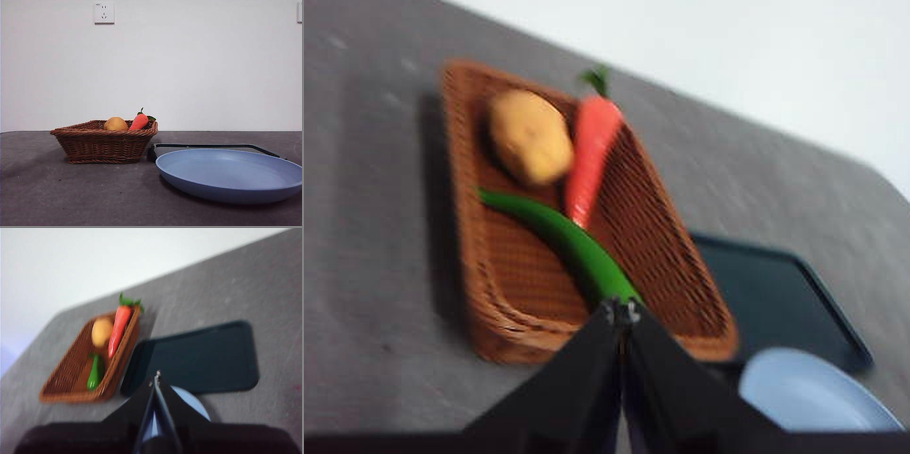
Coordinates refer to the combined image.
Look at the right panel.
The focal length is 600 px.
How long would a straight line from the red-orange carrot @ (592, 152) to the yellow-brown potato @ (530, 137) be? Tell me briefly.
Looks like 65 mm.
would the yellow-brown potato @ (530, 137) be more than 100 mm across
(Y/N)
N
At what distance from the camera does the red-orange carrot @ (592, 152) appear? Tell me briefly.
About 517 mm.
